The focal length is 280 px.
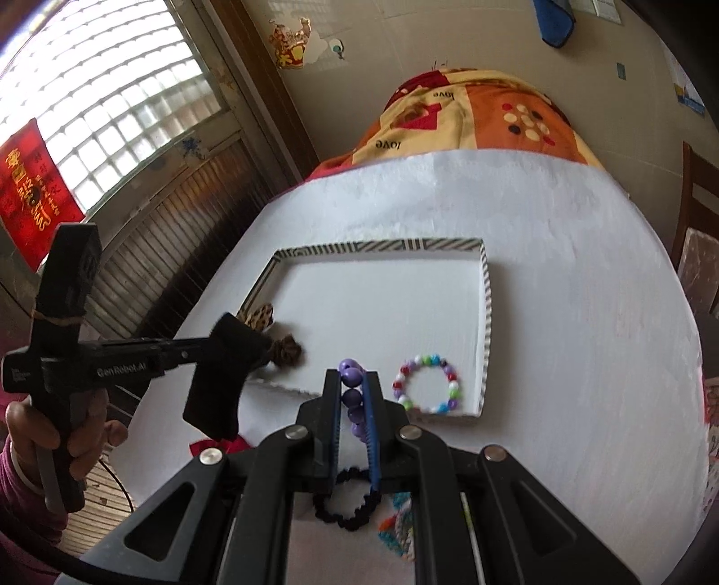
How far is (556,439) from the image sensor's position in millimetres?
178

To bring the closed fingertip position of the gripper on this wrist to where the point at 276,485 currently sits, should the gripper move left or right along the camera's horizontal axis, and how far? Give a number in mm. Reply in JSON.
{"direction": "left", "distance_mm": 19}

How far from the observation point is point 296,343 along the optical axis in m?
0.336

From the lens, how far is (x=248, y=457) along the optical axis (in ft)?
0.229

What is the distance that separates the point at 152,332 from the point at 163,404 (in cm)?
22.2

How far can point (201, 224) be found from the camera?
0.594 m

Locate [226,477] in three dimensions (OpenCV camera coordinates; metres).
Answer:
(-0.034, 0.048, 0.062)

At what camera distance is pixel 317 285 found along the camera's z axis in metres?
0.408

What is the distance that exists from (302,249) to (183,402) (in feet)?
1.020

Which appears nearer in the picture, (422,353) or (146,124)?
(422,353)

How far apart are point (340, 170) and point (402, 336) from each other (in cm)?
39.1

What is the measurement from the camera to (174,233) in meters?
0.533

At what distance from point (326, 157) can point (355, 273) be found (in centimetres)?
67.1

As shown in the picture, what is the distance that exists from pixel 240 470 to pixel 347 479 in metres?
0.196

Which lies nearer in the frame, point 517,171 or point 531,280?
point 531,280

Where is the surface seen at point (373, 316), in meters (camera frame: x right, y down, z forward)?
(0.032, 0.011, 0.338)

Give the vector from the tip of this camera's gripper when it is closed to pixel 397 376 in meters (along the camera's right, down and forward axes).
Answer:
(0.050, 0.033, 0.142)

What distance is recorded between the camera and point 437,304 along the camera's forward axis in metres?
0.317

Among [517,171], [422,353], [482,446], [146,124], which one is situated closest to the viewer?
[482,446]

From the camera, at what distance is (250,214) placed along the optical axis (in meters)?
0.732

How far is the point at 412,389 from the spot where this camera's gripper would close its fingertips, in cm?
15.5

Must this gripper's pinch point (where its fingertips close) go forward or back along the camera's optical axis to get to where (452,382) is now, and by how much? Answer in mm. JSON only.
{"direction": "forward", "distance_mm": 117}

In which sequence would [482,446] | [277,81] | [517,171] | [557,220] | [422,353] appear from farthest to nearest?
[277,81] > [517,171] > [557,220] > [422,353] > [482,446]

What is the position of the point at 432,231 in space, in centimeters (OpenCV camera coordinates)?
(13.2, -11.7, 40.4)

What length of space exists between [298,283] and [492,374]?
0.306m

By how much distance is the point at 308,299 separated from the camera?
396mm

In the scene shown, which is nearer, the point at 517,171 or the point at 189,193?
the point at 517,171
